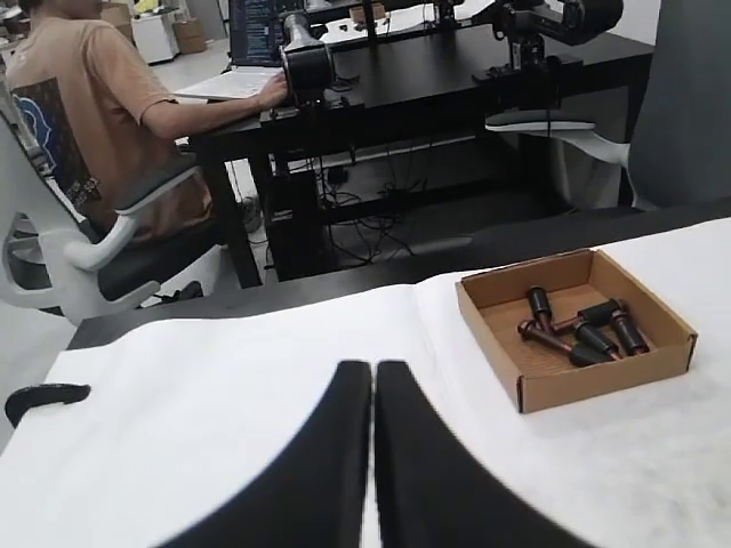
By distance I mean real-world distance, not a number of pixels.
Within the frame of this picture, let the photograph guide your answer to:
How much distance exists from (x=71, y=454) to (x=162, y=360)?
123 millimetres

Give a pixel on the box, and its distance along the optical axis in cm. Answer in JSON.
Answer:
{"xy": [594, 370], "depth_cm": 45.3}

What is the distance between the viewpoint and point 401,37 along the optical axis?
2.09 m

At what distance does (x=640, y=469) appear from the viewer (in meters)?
0.41

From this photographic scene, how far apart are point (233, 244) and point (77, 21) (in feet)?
2.17

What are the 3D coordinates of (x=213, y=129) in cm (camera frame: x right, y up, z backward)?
(-37.5, 29.4, -138.4)

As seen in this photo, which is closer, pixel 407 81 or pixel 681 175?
pixel 681 175

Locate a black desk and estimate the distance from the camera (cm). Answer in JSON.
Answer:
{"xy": [457, 80], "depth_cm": 145.3}

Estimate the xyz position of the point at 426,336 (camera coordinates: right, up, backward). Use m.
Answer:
(0.061, -0.088, -0.569)

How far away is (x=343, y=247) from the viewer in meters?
2.25

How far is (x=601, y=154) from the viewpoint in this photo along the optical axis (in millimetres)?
1389

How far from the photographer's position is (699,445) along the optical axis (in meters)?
0.42

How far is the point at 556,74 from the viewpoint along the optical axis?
4.505 feet

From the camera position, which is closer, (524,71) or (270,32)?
(524,71)

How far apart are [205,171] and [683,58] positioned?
1087mm

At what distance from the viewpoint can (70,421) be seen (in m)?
0.54

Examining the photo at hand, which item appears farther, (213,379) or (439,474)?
(213,379)

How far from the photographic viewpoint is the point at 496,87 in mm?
1367

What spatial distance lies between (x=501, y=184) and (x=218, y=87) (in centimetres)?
126.5
